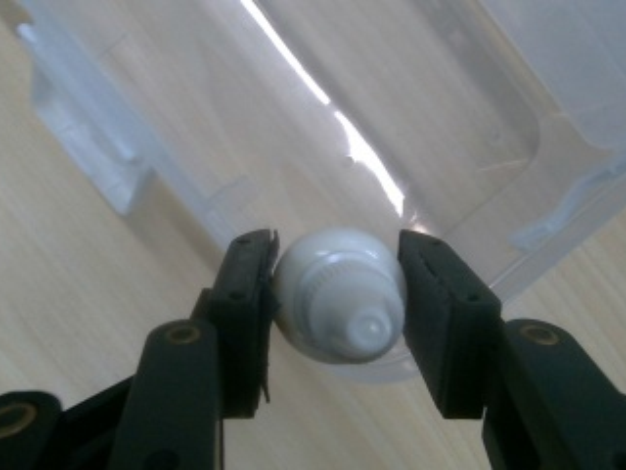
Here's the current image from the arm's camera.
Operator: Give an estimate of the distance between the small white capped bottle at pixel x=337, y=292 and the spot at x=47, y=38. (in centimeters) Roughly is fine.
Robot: 15 cm.
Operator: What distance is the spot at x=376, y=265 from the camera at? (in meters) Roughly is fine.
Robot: 0.08 m.
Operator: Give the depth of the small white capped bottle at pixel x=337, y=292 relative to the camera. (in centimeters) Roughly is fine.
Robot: 8 cm.
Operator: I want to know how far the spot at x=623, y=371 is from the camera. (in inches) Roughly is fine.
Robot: 11 in.
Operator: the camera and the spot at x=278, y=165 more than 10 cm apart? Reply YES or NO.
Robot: YES.
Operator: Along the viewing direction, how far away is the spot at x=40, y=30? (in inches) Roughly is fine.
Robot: 6 in.
